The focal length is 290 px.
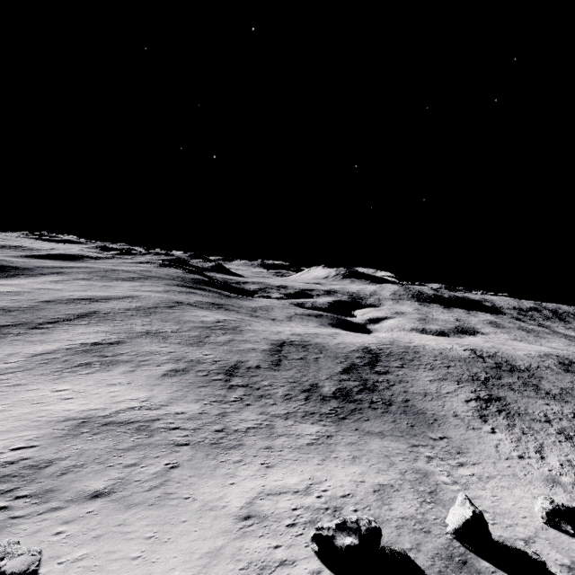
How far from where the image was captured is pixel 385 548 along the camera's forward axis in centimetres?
1460

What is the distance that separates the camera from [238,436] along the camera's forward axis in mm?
24781

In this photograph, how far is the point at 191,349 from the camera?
48.1m

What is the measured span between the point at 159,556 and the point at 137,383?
24.3 m

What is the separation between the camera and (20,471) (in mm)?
16516

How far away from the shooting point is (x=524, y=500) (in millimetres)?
22266

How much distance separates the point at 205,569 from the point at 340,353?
47.0 meters

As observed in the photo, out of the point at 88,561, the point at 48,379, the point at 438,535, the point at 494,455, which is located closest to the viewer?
the point at 88,561

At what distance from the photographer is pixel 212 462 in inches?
792

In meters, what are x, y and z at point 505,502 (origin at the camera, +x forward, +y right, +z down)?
(21.61, 16.38, 16.17)

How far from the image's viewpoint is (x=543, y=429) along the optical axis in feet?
120

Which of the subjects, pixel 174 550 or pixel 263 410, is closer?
pixel 174 550

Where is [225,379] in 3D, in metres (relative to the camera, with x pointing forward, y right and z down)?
(37.88, -8.11, 12.13)

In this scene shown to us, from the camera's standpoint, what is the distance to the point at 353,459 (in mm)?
24875

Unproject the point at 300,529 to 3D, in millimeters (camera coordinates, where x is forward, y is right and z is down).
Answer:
(15000, 680, 12633)

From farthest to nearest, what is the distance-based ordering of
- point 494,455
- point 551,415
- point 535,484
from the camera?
1. point 551,415
2. point 494,455
3. point 535,484

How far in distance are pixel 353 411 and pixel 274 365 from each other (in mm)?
15091

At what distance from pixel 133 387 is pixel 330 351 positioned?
1408 inches

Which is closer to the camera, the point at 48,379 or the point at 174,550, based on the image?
the point at 174,550

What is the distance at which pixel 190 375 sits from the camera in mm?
37531

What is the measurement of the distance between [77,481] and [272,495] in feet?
36.9

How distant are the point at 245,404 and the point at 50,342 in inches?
1428

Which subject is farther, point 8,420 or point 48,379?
point 48,379
